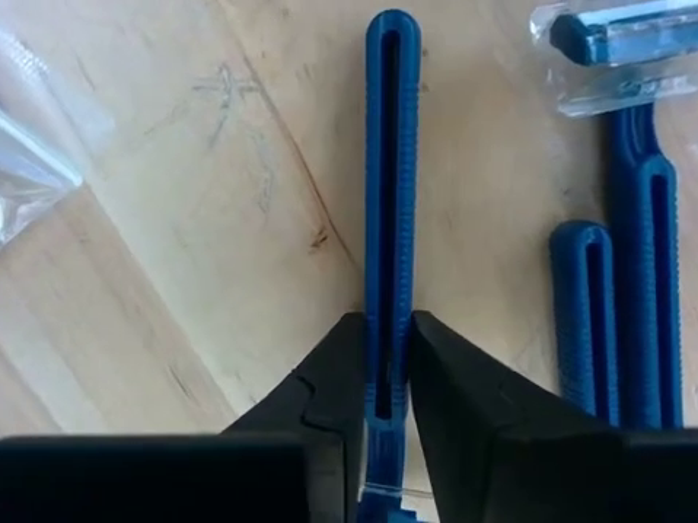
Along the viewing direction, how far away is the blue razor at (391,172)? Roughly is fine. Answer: 10 centimeters
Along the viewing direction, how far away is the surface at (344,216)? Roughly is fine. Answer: 10 centimeters
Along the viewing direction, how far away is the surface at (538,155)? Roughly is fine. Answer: 10 centimeters
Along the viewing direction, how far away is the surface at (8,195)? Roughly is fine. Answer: 10 centimeters
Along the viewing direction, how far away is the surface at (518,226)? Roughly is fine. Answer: 10 centimeters
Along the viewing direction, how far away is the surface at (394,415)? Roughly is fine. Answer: 11 centimeters
